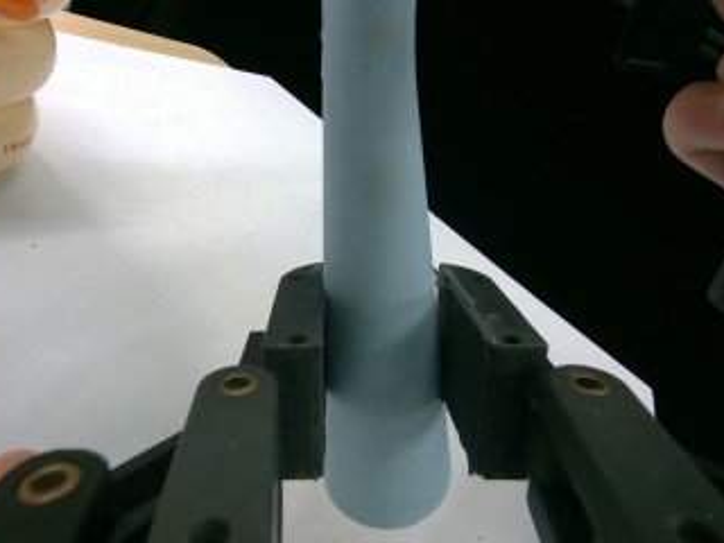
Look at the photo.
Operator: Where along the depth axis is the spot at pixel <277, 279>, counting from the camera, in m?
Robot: Approximately 0.262 m.
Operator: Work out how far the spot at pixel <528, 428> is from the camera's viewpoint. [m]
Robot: It's roughly 0.077 m from the lens.
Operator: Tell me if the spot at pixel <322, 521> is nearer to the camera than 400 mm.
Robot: Yes
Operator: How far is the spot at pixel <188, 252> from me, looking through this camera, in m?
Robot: Roughly 0.236 m.
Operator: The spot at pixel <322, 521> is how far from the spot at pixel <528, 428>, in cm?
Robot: That's roughly 11.7 cm.
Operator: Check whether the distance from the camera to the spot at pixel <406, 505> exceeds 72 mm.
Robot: Yes
